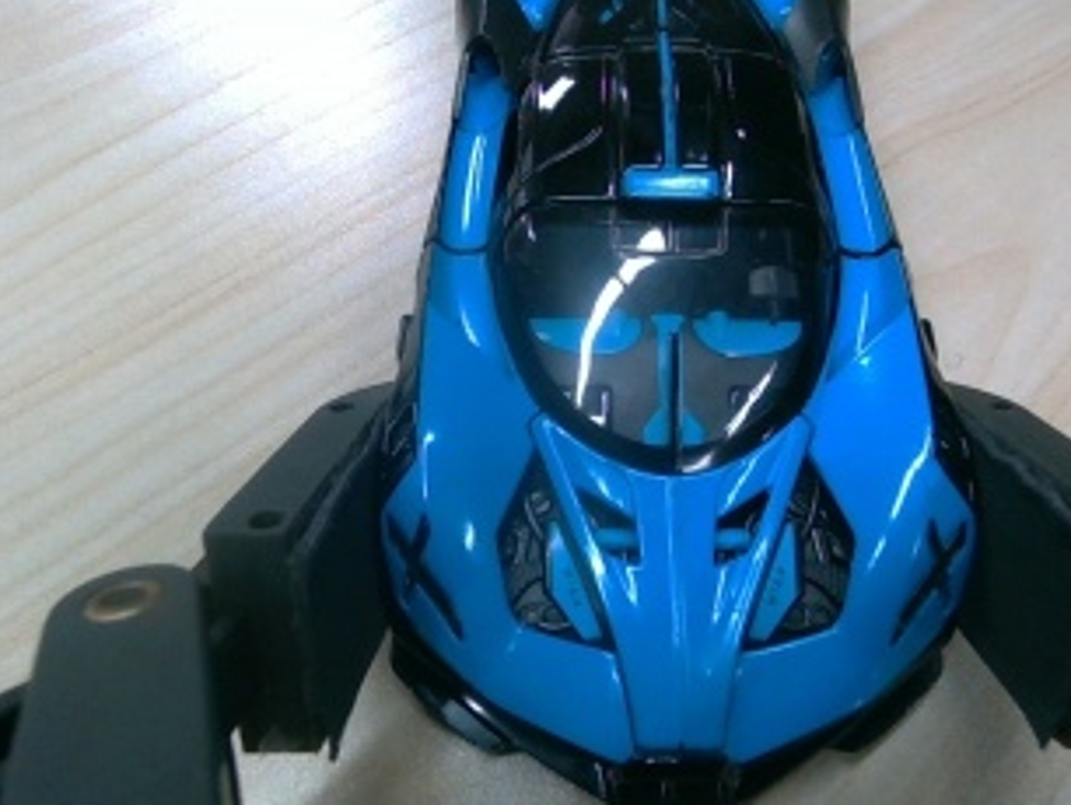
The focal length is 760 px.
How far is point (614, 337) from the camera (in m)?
0.08
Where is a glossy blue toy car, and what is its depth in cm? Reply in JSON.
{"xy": [677, 516], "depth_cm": 7.4}
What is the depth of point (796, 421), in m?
0.08
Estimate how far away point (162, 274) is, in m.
0.13
